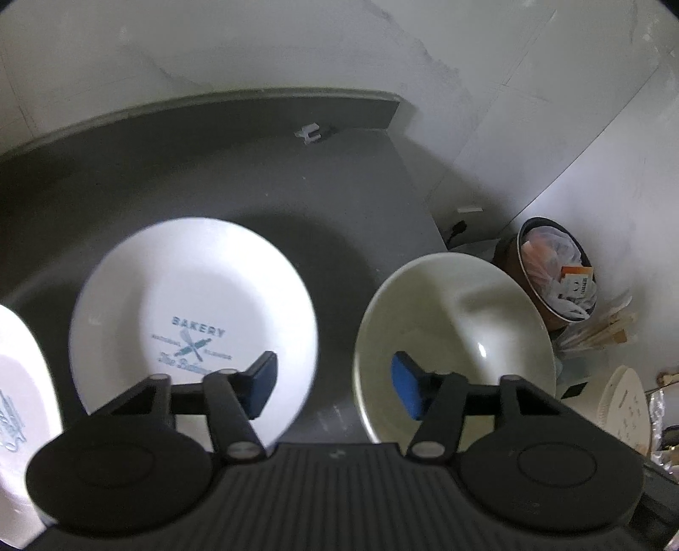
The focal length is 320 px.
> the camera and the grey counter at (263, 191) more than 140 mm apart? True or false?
True
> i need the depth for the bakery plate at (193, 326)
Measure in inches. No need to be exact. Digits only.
8
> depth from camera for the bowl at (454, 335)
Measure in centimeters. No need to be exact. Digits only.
24
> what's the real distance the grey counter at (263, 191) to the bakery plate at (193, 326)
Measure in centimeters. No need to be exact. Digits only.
14
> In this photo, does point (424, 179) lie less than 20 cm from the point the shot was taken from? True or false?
False
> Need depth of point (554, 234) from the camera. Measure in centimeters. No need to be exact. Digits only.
52
